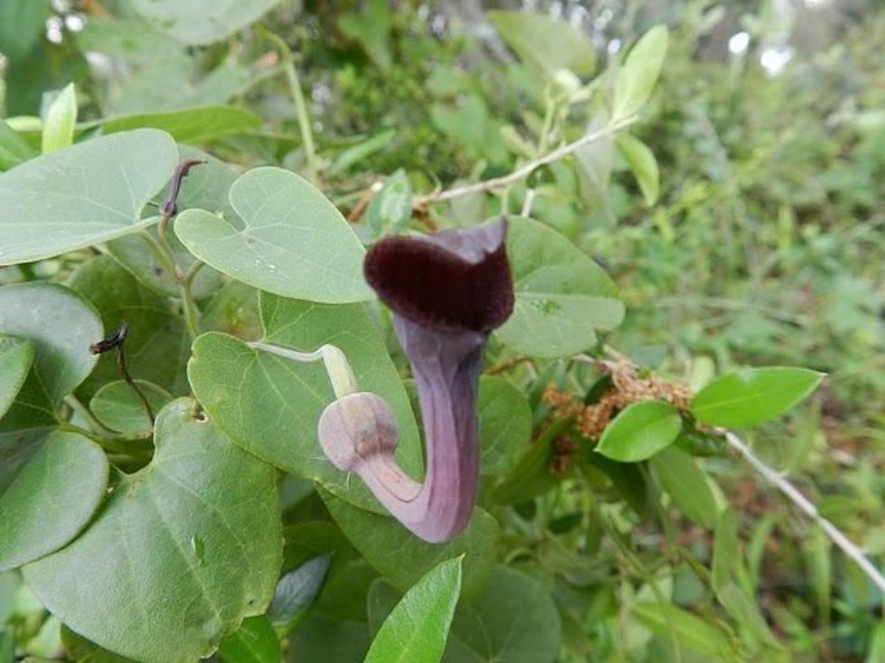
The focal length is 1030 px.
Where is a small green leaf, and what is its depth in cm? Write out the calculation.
Location: (299, 390)
Opposite edges: (194, 348), (418, 437)
Apparent size = √((418 − 194)² + (437 − 348)²) = 241 px
Actual size ≈ 3.3 cm
Distance from the camera = focal length × actual size / apparent size = 1030 × 3.3 / 241 = 14.1 cm
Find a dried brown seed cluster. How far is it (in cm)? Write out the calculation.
Location: (616, 398)
Opposite edges: (553, 410), (686, 386)
Apparent size = √((686 − 553)² + (410 − 386)²) = 135 px
Actual size ≈ 2.4 cm
Distance from the camera = focal length × actual size / apparent size = 1030 × 2.4 / 135 = 18.3 cm
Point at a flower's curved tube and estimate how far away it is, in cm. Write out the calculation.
Location: (444, 373)
Opposite edges: (403, 522), (455, 232)
Apparent size = √((455 − 403)² + (522 − 232)²) = 295 px
Actual size ≈ 3.5 cm
Distance from the camera = focal length × actual size / apparent size = 1030 × 3.5 / 295 = 12.2 cm
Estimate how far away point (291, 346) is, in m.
0.14
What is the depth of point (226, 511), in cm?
13.6
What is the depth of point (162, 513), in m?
0.14
